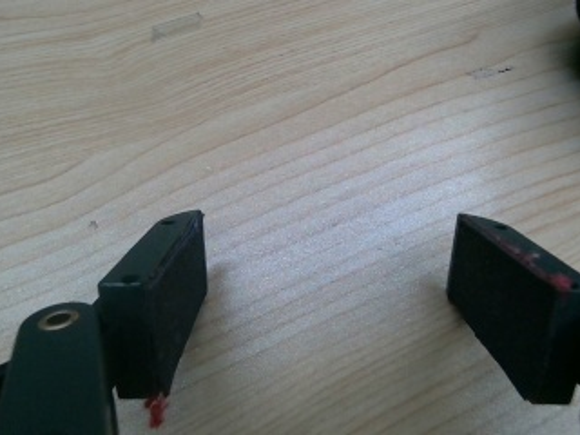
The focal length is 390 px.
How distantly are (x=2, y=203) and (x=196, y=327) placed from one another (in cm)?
7.3

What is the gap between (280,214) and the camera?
0.118m

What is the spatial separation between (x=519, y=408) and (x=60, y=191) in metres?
0.139

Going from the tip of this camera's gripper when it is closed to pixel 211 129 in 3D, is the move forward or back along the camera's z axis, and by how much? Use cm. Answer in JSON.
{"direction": "forward", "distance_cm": 2.1}

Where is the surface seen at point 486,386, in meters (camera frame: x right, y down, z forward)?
(0.048, 0.041, 0.095)

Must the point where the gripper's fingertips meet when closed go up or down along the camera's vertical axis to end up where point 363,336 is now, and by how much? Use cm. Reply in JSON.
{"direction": "down", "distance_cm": 2.4}

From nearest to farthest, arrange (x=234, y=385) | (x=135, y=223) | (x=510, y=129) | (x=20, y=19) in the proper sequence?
1. (x=234, y=385)
2. (x=135, y=223)
3. (x=510, y=129)
4. (x=20, y=19)

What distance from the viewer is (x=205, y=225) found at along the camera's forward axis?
11.6cm

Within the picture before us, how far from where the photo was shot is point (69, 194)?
12.0 centimetres

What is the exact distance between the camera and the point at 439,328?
0.102m

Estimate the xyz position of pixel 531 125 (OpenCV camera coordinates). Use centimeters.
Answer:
(8.5, -3.2, 13.6)

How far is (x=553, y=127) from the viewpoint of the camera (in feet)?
0.446

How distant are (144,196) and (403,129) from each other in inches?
3.47

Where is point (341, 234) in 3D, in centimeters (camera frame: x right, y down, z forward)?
(1.5, 0.5, 11.5)

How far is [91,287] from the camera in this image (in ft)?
0.346

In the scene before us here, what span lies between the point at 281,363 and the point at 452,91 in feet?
0.371

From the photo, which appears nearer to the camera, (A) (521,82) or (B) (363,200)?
(B) (363,200)

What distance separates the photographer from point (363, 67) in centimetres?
14.9

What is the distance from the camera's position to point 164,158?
0.418 ft

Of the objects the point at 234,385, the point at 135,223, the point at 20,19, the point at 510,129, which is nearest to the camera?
the point at 234,385

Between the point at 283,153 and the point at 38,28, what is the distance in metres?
0.120

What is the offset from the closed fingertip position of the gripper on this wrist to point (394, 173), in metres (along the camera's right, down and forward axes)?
(0.023, -0.021, 0.013)

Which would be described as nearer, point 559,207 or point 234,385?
point 234,385

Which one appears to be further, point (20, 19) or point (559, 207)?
point (20, 19)

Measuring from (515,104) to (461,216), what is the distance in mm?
82

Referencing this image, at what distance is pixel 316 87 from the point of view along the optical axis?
0.144m

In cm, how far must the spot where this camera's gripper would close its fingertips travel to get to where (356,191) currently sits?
2.0
